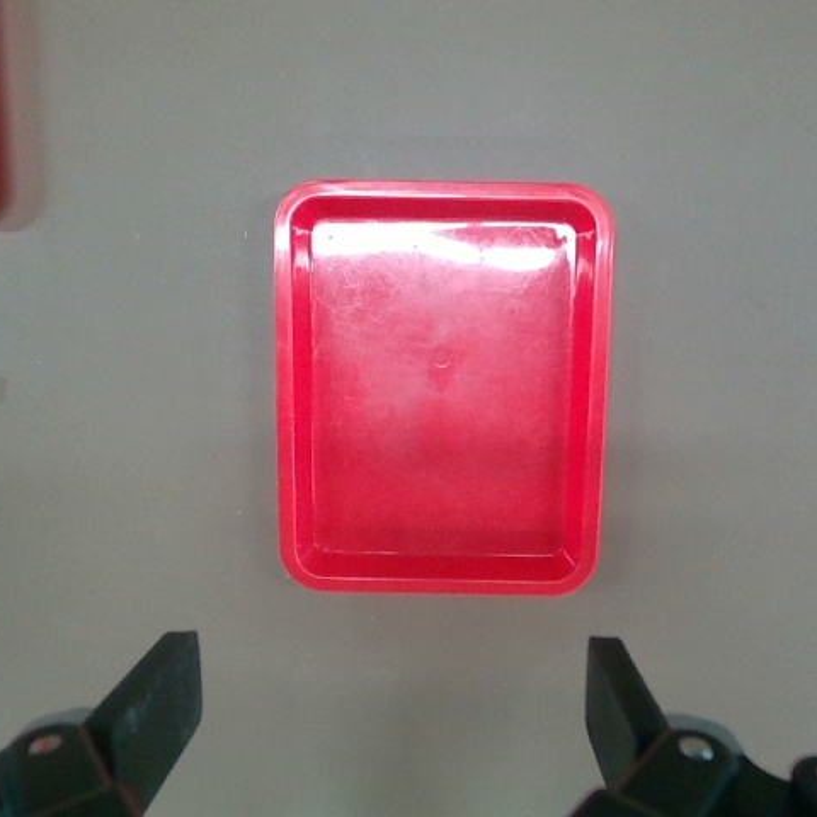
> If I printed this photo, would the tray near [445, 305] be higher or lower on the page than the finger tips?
higher
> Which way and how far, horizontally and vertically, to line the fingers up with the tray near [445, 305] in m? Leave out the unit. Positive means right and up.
[0.016, 0.102]
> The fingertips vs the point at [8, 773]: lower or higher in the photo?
higher
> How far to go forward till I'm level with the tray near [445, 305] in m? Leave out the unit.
0.394
